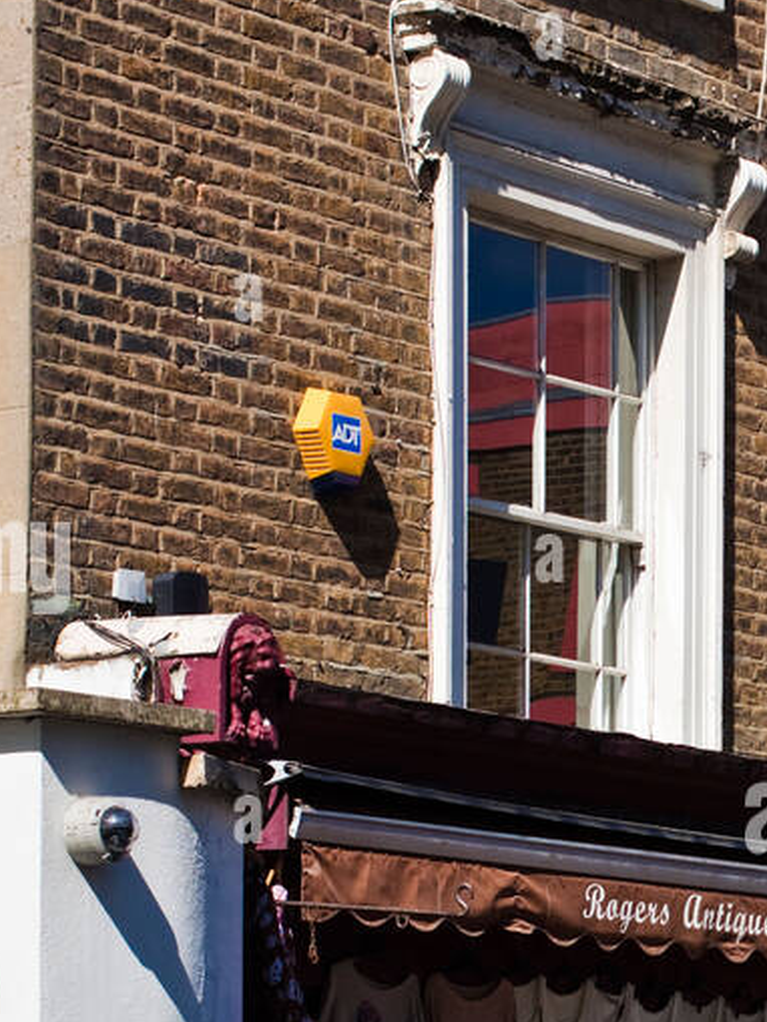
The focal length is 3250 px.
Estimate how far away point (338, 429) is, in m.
10.97
